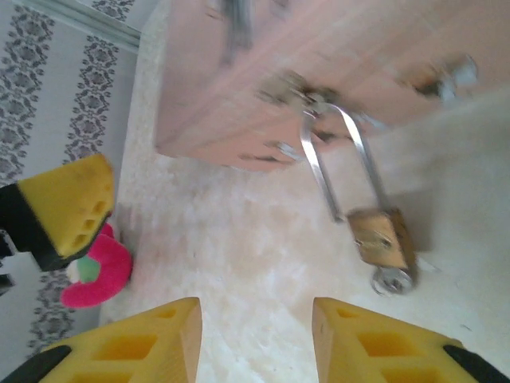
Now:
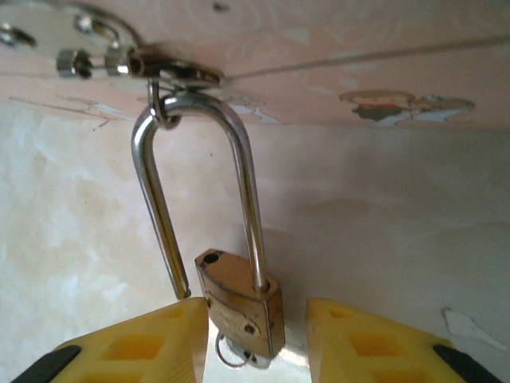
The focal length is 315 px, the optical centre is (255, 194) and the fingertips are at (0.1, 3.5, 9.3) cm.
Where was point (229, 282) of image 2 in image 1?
[364, 217]
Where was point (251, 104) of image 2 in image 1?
[361, 112]
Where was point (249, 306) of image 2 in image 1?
[377, 222]
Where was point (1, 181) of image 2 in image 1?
[227, 225]
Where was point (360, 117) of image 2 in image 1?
[430, 98]
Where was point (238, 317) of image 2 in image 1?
[374, 237]
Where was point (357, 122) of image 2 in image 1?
[432, 105]
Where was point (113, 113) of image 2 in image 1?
[289, 154]
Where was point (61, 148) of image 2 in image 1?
[259, 192]
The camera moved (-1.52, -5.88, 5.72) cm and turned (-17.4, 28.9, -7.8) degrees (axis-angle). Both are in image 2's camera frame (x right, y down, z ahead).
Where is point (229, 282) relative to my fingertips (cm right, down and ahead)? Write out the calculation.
Match in image 1: (364, 217)
Lens distortion: small
With the camera's turn undone = (364, 217) rotated by (17.4, -28.9, 7.8) degrees = (203, 123)
Disparity in y = 123 - 282 = -159 px
Pixels from centre = 123 - 194 = -71 px
Depth = (focal length * move down - pixels from centre * move ahead) / disparity = (315 * (-5.88) - (-71) * 5.72) / (-159) = (-1852.2 - (-406.12)) / (-159) = -1446.08 / (-159) = 9.1 cm
Right of the camera = (x - centre x) * depth / focal length = (229 - 255) * 9.1 / 315 = -0.8 cm
Down from the camera = (y - centre y) * depth / focal length = (282 - 194) * 9.1 / 315 = 2.5 cm
From the fingertips = (right, down, depth) - fingertips = (-0.8, 2.5, 9.1) - (0.1, 3.5, 9.3) = (-0.9, -1.0, -0.2) cm
Between the fingers? maybe
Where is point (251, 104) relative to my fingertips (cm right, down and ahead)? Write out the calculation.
Match in image 1: (361, 112)
Lens distortion: small
With the camera's turn undone = (361, 112) rotated by (17.4, -28.9, 7.8) degrees = (218, 9)
Disparity in y = 9 - 104 = -95 px
Pixels from centre = 9 - 194 = -185 px
Depth = (focal length * move down - pixels from centre * move ahead) / disparity = (315 * (-5.88) - (-185) * 5.72) / (-95) = (-1852.2 - (-1058.2)) / (-95) = -794 / (-95) = 8.4 cm
Right of the camera = (x - centre x) * depth / focal length = (251 - 255) * 8.4 / 315 = -0.1 cm
Down from the camera = (y - centre y) * depth / focal length = (104 - 194) * 8.4 / 315 = -2.4 cm
From the fingertips = (right, down, depth) - fingertips = (-0.1, -2.4, 8.4) - (0.1, 3.5, 9.3) = (-0.2, -5.9, -0.9) cm
Between the fingers? no
